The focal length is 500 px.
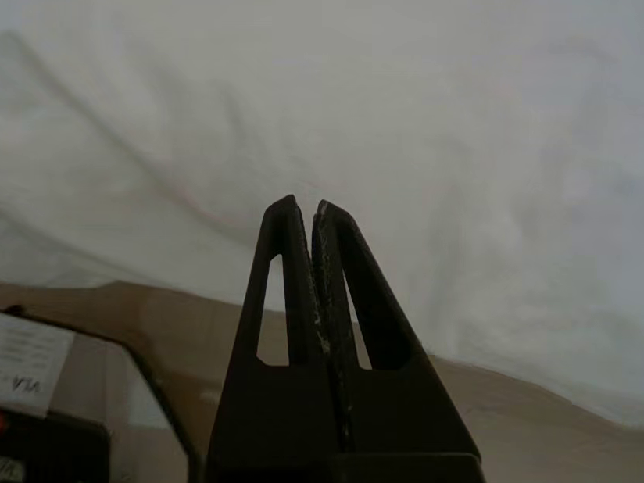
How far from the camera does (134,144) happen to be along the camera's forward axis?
0.295 meters

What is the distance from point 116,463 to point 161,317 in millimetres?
300

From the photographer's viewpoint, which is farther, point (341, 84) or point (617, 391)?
point (617, 391)

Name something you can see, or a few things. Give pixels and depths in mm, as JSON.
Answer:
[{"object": "puffy wrinkled white duvet", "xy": [318, 95], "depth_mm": 277}]

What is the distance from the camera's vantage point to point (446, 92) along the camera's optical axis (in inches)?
11.46

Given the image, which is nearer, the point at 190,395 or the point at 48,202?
the point at 48,202

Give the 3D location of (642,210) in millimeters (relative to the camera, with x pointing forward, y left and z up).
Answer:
(302, -180, 17)

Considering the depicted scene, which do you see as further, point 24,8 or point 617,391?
point 617,391

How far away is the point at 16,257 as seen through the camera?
41.0 cm

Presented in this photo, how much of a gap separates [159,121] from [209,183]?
0.157 ft

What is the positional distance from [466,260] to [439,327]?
55 mm

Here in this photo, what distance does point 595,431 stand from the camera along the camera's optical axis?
0.849 meters

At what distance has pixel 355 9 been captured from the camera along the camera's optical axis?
278 millimetres

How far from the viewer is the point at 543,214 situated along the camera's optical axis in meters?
0.310

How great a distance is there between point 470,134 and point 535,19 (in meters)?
0.085

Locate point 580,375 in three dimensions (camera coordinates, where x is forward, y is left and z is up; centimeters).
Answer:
(36.0, -17.4, -9.1)

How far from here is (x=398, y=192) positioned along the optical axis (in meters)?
0.297

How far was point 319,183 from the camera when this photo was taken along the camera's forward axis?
29.4 cm
